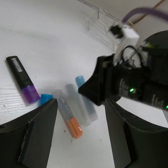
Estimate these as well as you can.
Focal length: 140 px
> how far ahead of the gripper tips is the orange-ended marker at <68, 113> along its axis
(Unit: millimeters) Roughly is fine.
66 millimetres
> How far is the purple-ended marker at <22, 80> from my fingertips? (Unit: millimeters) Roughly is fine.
175 millimetres
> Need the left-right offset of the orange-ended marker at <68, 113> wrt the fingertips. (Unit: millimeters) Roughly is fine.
35 millimetres to the left
